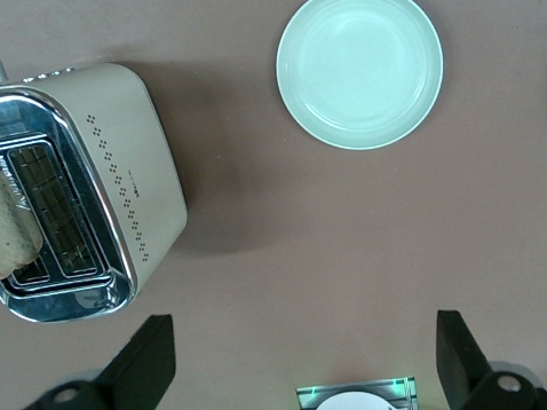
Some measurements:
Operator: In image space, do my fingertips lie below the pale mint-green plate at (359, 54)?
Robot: Yes.
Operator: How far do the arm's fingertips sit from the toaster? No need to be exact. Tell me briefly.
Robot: I estimate 34 centimetres.
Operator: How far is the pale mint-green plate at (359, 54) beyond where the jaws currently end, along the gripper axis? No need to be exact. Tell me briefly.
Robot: 39 centimetres forward.
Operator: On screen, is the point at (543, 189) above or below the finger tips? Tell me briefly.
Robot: In the photo, the point at (543, 189) is above the finger tips.
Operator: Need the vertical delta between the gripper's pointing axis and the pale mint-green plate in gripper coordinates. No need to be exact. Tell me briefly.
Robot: Around 15 centimetres up, I think.
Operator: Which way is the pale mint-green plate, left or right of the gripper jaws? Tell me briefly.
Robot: Going by the photo, right.
